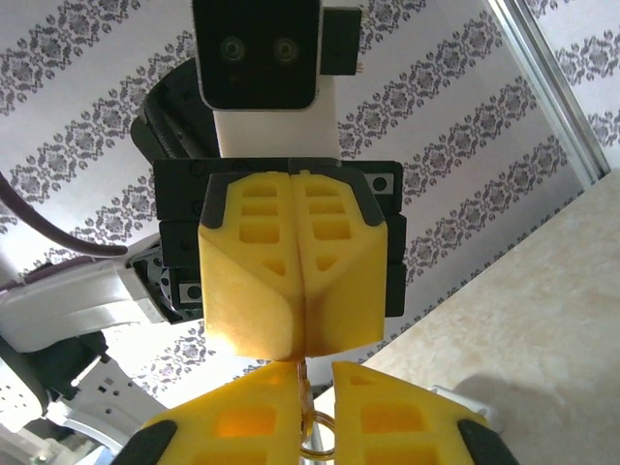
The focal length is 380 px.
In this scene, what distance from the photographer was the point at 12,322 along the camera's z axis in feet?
1.070

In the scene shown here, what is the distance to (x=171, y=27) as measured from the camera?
617 millimetres

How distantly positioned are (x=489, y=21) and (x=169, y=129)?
700 millimetres

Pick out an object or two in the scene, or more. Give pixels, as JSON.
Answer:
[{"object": "brass-coloured ring", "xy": [315, 441]}]

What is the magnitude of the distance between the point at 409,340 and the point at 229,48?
0.630 meters

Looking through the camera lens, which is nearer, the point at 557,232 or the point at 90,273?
the point at 90,273

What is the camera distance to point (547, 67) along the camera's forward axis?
0.682m

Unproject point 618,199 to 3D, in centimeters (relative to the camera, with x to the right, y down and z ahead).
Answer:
(50.7, -6.2, 62.0)

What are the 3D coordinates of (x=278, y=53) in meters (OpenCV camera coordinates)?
(-0.011, -0.064, 0.132)

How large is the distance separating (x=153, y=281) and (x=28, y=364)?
19.0cm

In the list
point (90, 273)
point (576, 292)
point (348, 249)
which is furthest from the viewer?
point (576, 292)

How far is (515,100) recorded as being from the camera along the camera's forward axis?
71.6 cm

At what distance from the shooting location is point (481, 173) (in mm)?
738

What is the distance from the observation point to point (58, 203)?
651mm

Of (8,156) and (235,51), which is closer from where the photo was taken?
(235,51)

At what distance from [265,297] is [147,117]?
17.5cm

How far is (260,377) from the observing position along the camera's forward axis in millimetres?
81

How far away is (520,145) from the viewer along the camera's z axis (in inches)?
28.97
